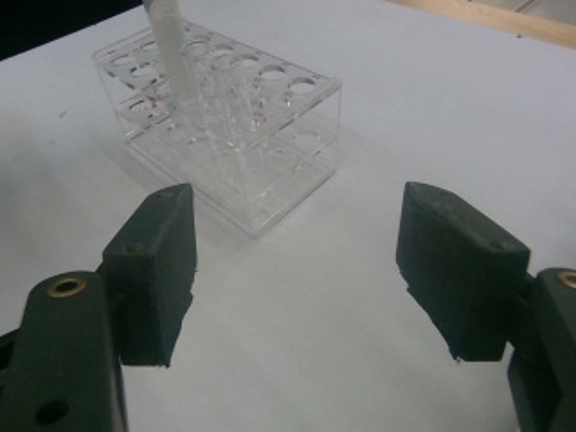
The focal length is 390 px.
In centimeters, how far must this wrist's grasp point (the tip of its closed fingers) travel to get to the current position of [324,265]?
12.1

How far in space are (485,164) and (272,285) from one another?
17.4 centimetres

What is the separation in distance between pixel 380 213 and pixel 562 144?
15.1 centimetres

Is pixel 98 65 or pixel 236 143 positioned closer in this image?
pixel 236 143

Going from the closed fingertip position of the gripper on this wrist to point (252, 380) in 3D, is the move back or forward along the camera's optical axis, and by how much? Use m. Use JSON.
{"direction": "forward", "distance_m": 0.077}

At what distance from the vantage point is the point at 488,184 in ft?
0.876

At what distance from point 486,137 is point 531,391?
0.268 metres

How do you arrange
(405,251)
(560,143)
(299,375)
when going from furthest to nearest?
(560,143) → (299,375) → (405,251)

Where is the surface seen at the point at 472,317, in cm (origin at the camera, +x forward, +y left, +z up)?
(7.8, -3.6, -2.0)

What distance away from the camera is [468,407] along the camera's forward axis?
17.9 centimetres

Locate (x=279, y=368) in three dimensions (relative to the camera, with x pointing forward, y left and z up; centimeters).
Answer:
(19.3, 0.4, -7.5)

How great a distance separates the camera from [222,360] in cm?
19.6

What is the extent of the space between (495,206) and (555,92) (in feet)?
0.491

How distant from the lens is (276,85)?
0.231 m

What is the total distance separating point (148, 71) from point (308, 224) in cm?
14.5

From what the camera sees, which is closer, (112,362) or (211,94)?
(112,362)

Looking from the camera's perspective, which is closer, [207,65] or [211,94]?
[211,94]

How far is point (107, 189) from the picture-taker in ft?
0.914

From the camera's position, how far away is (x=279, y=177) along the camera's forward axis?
23.2cm

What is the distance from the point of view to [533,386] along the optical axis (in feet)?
0.226

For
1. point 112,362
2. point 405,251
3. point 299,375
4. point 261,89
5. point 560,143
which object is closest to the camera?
point 112,362

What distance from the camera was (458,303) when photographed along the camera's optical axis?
0.081 meters

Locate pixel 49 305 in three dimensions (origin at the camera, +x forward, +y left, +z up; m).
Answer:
(0.063, 0.040, -0.015)

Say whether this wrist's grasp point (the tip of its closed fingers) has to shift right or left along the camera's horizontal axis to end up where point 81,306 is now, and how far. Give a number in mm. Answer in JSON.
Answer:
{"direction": "left", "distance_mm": 38}

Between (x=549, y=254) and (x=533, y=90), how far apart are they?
17.2 cm

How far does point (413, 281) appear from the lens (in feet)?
0.321

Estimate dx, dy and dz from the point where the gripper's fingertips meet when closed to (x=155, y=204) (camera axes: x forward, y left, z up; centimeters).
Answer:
(-2.3, 3.4, 0.9)
